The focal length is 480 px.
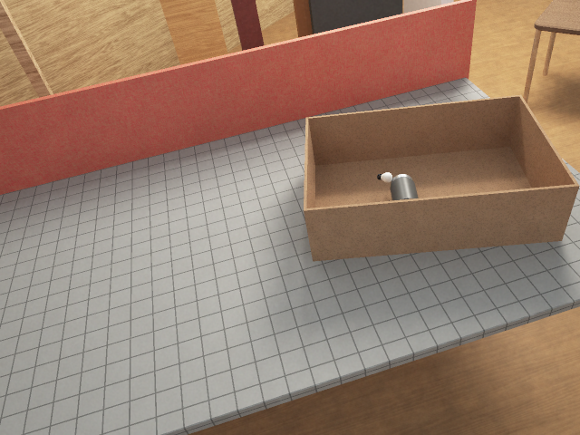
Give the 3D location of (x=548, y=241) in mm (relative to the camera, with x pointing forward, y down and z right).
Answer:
(1126, 57, 619)

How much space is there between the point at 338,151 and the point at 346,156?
1.19 inches

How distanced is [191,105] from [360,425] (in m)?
1.152

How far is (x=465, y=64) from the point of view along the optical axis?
5.638 feet

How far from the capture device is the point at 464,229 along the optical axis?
3.642 feet

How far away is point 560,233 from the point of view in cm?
110.6

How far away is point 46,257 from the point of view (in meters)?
1.369

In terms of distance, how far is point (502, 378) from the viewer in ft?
5.066

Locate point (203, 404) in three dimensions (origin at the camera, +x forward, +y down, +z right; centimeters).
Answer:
(96.9, 37.0, -17.0)

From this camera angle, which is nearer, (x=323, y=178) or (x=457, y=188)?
(x=457, y=188)

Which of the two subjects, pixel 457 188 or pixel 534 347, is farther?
pixel 534 347

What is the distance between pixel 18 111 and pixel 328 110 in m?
0.969

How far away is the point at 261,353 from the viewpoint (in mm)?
1032

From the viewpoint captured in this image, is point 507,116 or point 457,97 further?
point 457,97

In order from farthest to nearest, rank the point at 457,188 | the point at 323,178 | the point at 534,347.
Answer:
the point at 534,347 → the point at 323,178 → the point at 457,188

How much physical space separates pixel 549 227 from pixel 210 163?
1010 mm

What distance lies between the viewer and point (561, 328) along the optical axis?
1.637 m

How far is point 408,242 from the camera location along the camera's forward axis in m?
1.145

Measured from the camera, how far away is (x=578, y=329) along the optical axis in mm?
1624

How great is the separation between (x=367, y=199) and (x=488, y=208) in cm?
35.6

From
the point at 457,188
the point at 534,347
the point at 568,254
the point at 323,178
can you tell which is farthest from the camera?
the point at 534,347

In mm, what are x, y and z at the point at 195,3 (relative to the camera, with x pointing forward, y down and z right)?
(2455, -1074, -471)

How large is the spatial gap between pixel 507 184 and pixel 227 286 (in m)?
0.796
